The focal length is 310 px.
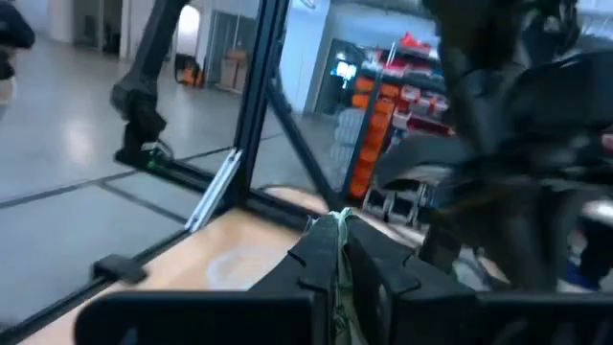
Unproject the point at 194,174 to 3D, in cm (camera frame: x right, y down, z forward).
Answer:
(-22.6, 0.0, 61.5)

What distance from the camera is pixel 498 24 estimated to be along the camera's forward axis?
0.17 meters

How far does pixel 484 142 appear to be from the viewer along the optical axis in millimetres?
193

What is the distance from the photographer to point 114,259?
35.7 cm

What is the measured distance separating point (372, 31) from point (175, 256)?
181.61 inches

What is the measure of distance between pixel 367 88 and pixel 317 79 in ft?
7.50

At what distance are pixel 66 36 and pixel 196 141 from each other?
130.72 inches

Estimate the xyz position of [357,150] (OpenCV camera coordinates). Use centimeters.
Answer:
(38.8, -18.6, 243.8)

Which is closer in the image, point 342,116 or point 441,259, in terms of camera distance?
point 441,259

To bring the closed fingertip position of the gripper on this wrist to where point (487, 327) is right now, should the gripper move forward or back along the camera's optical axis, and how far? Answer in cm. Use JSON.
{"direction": "back", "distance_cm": 7.4}

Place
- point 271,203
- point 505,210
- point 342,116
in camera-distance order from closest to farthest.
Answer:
1. point 505,210
2. point 271,203
3. point 342,116

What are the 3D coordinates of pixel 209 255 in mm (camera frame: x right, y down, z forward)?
(-134, 109, 417)

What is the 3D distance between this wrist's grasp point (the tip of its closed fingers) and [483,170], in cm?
11.9

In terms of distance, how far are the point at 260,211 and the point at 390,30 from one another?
4471mm

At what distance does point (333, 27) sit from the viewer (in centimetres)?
438.1

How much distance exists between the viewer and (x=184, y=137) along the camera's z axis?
289.9 centimetres

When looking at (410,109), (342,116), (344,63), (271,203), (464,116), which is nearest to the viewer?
(464,116)

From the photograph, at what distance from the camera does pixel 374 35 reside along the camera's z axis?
435.1 cm

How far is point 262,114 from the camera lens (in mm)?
523

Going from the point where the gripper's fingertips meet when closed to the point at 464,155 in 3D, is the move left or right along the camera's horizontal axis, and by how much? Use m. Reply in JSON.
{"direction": "right", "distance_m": 0.075}

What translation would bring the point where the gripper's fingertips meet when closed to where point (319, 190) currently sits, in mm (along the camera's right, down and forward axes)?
(8, 7, 399)

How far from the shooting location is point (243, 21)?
14.978 ft

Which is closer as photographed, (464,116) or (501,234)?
(501,234)

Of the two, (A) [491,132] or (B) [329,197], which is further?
(B) [329,197]

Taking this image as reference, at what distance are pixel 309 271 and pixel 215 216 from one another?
485mm

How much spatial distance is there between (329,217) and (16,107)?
390.6 centimetres

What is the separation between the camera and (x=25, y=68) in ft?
12.64
